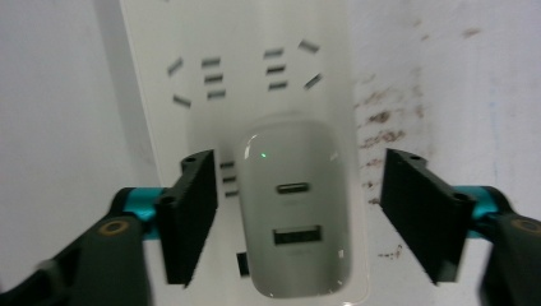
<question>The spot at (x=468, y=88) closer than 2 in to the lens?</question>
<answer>No</answer>
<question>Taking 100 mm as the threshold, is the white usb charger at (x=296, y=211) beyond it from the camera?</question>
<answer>No</answer>
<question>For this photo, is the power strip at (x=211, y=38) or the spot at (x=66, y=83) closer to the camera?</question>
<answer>power strip at (x=211, y=38)</answer>
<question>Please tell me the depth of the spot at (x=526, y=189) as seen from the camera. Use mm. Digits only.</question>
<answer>152</answer>
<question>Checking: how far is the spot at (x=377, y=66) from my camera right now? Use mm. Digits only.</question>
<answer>139</answer>
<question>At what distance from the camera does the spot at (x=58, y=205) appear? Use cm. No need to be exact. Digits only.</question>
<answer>15</answer>
